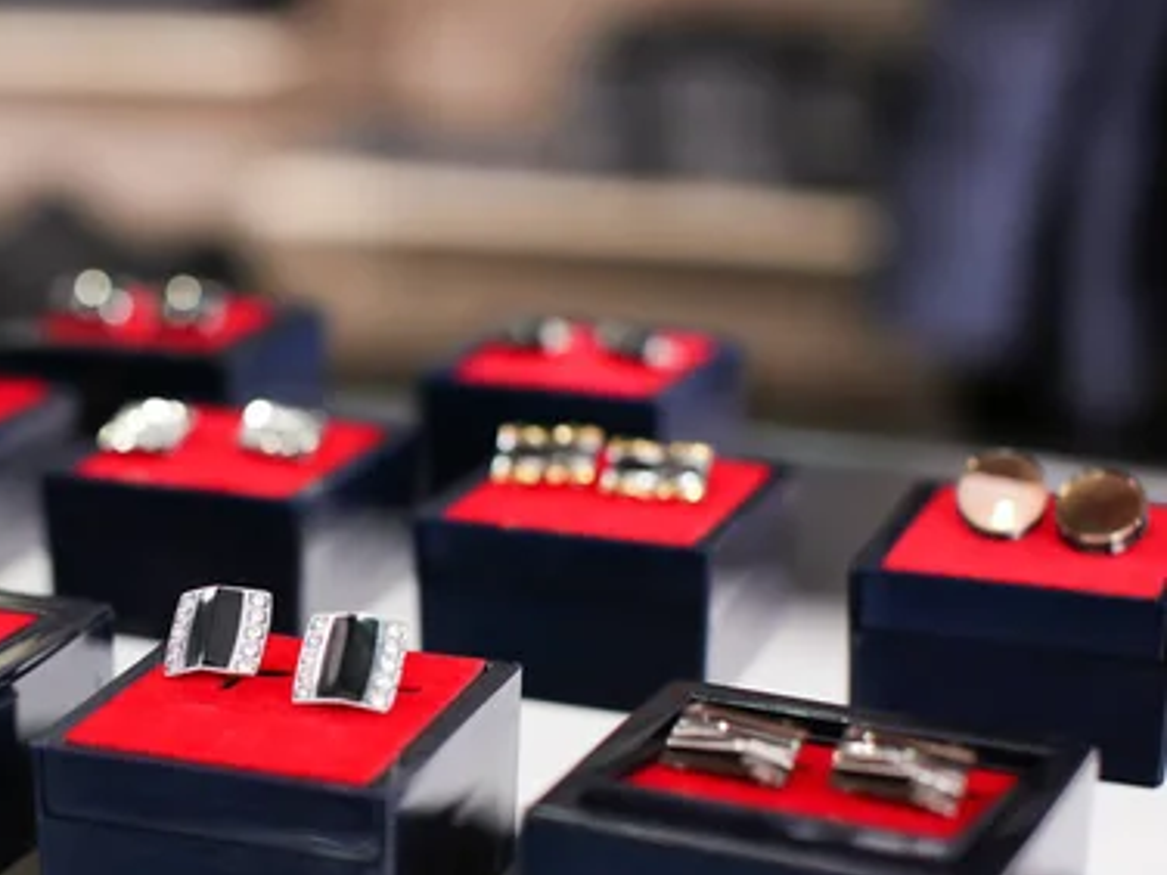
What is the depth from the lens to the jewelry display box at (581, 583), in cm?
89.4
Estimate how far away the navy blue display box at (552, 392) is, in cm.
101.7
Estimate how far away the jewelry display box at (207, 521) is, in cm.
93.5
